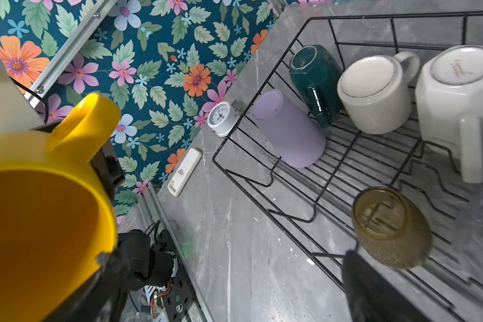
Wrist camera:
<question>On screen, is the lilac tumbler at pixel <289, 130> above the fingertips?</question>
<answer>yes</answer>
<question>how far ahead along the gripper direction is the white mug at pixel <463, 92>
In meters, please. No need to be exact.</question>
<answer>approx. 0.15 meters</answer>
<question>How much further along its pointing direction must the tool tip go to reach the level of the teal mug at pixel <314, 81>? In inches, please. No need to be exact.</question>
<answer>approx. 12 inches</answer>
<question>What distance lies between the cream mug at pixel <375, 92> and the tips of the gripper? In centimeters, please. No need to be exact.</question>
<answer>approx. 30 centimeters</answer>
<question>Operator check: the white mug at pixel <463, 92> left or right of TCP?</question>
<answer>right</answer>
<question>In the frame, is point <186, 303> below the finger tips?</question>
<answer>yes</answer>
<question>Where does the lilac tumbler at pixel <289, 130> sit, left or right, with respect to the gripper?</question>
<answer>right</answer>
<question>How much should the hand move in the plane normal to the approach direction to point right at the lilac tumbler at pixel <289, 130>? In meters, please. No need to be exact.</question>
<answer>right 0.09 meters, down 0.07 meters</answer>
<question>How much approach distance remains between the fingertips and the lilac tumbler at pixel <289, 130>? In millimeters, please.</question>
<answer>approx. 257 millimeters</answer>
